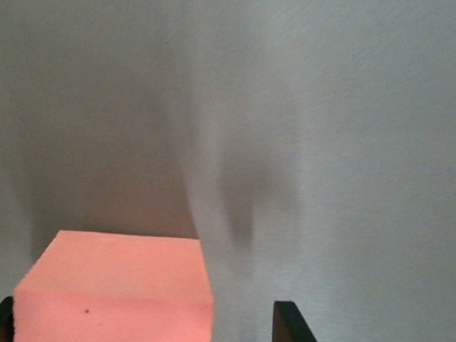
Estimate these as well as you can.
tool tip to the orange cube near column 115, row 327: 1.7 inches
